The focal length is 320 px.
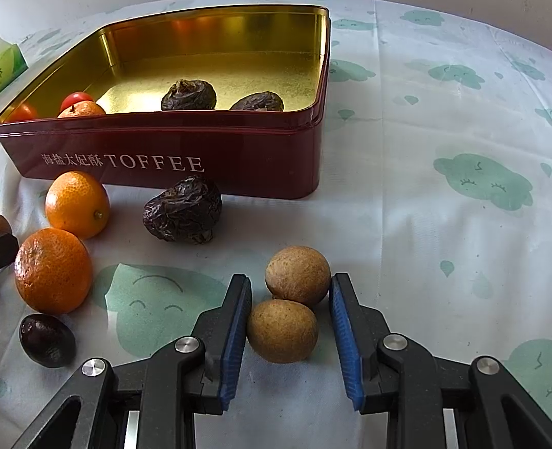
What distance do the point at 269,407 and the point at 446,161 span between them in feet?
0.547

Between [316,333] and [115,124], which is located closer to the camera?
[316,333]

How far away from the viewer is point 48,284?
0.356 ft

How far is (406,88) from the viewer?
22.3 cm

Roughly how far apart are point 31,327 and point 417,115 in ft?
0.858

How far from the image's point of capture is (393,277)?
0.432ft

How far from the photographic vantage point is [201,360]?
0.077 m

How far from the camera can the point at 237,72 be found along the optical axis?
0.813ft

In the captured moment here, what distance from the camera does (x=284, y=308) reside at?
10.5 cm

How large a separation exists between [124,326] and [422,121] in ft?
0.719

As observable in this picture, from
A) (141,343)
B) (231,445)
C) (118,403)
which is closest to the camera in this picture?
(118,403)

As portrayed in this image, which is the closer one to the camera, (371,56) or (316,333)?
(316,333)

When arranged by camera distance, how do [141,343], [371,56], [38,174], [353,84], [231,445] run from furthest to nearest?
[371,56] > [353,84] > [38,174] > [141,343] > [231,445]

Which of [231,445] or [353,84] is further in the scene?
[353,84]

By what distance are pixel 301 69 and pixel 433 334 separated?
224mm

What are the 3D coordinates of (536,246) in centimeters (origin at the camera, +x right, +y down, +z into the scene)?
(14.5, 1.5, 13.2)

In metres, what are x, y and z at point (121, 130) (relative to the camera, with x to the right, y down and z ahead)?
(-0.077, -0.045, 0.138)

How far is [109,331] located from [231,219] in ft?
0.266

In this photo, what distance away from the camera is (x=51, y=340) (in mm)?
103

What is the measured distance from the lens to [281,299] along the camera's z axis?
0.117 meters

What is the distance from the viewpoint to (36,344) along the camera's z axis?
9.8 cm

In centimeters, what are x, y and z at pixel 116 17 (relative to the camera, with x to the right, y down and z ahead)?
(-29.5, -36.4, 42.5)

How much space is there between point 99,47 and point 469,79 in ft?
1.238
